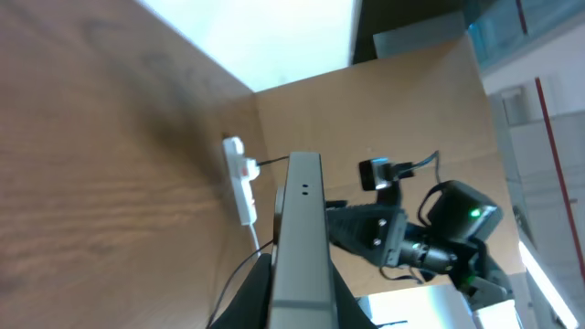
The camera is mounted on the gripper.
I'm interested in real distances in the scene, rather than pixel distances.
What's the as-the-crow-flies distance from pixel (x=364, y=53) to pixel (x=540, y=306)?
370.8 cm

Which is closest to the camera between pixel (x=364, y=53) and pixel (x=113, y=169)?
Pixel (x=113, y=169)

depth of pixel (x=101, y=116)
33.3 cm

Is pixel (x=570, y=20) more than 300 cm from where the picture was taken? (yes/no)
No

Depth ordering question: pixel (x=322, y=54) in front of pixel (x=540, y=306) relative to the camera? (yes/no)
Yes

